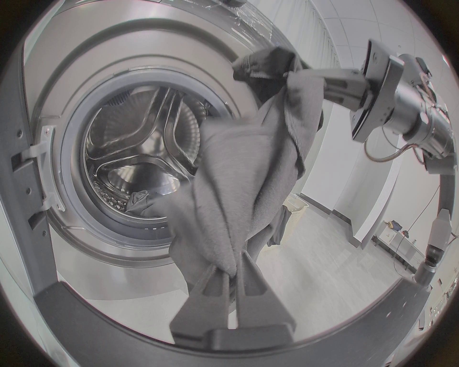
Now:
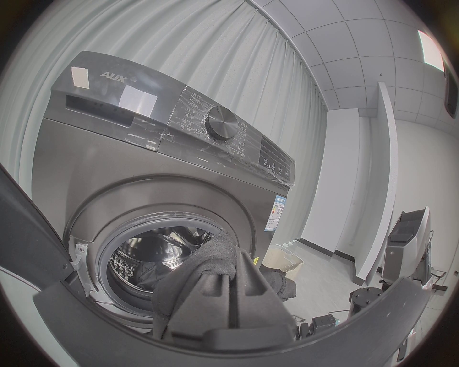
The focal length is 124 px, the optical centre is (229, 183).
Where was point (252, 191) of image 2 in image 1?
hidden
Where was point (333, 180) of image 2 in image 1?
[339, 138]
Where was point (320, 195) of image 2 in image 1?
[324, 151]
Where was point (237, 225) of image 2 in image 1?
[246, 112]
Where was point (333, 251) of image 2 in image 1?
[331, 210]
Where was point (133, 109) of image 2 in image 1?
out of view
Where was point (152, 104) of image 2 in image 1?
out of view
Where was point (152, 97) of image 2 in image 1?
out of view
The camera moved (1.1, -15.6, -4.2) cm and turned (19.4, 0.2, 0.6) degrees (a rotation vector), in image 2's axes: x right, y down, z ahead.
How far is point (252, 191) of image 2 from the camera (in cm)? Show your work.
Same point in image 1: hidden, so can't triangulate
Depth by eye ≈ 27.7 cm
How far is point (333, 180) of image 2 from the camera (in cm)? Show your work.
Same point in image 1: (339, 138)
Lens distortion: too large to triangulate
Depth by eye ≈ 186.3 cm
